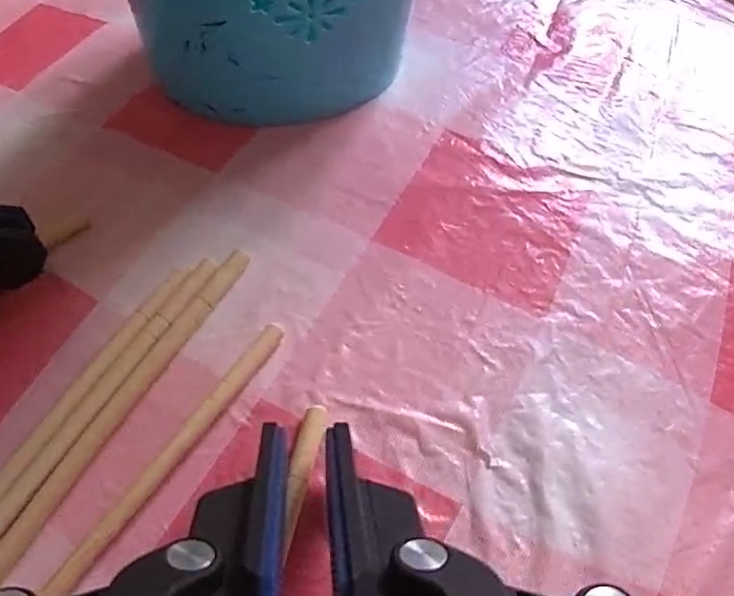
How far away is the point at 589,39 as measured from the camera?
0.780 ft

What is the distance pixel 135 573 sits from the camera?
0.231 feet

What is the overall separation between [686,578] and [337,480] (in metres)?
0.095

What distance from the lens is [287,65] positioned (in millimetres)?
172

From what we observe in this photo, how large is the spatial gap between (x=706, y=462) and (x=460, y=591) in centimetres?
10.2

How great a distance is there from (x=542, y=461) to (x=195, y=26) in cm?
15.6

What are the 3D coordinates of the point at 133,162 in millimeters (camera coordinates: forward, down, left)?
(183, -47, 78)

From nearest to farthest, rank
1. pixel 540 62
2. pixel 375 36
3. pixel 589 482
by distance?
pixel 589 482 < pixel 375 36 < pixel 540 62

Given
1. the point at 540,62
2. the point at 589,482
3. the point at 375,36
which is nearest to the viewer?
the point at 589,482

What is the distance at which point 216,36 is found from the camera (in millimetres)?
160

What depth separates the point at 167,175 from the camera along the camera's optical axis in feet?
0.594

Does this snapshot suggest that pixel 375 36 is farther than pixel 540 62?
No

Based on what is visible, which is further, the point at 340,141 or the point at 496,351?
the point at 340,141

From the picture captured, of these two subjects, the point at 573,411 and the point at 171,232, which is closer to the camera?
the point at 573,411

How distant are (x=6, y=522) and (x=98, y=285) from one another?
0.238 ft

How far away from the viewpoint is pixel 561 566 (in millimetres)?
121

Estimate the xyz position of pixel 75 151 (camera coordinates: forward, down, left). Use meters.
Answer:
(0.185, -0.053, 0.103)

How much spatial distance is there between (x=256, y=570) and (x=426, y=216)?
0.123 metres

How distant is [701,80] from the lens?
0.229 metres

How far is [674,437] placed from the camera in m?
0.139

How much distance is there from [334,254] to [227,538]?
0.317ft

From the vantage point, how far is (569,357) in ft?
0.498

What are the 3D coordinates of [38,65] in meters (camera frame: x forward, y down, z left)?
(0.214, -0.104, 0.143)
